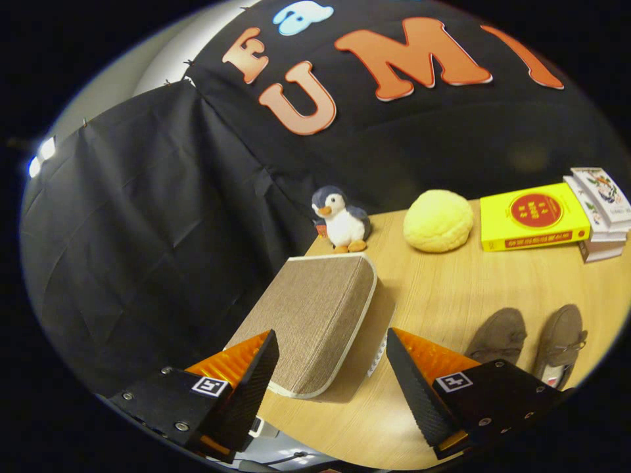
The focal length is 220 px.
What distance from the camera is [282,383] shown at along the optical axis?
8.13 inches

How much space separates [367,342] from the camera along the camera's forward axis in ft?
1.026

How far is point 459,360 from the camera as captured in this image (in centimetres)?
7.5

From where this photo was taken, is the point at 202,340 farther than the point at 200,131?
No

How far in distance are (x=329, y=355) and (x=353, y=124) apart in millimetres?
711

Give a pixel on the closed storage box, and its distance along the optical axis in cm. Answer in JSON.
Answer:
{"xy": [313, 322], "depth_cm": 27.3}

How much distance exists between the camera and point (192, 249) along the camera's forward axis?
2.701 feet

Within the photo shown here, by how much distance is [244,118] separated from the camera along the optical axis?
0.831 metres

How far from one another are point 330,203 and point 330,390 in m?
0.498

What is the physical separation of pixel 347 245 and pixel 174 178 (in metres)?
0.836

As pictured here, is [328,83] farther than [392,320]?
Yes

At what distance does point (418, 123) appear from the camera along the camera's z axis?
486 millimetres

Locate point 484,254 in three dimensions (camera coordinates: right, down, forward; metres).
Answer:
(0.363, 0.041, 0.362)

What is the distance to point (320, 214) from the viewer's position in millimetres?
611

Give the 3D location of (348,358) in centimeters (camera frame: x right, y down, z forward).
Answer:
(4.6, 20.9, 27.2)

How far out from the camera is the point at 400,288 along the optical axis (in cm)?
44.2

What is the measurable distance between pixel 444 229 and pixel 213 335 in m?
0.981

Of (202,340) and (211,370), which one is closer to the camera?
(211,370)
